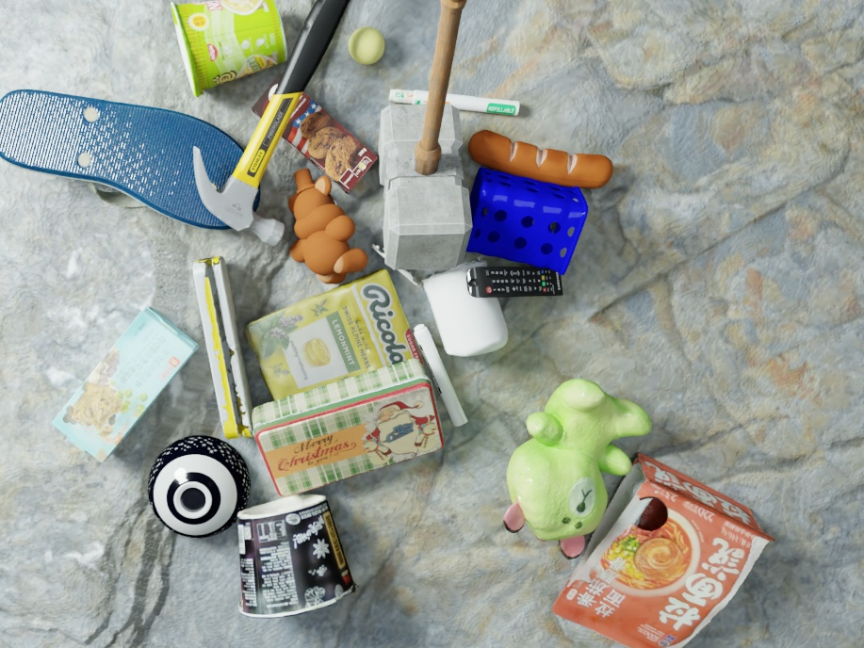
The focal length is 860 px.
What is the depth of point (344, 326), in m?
0.970
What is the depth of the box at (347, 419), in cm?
98.0
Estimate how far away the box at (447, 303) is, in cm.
97.2
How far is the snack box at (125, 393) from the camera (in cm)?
99.0
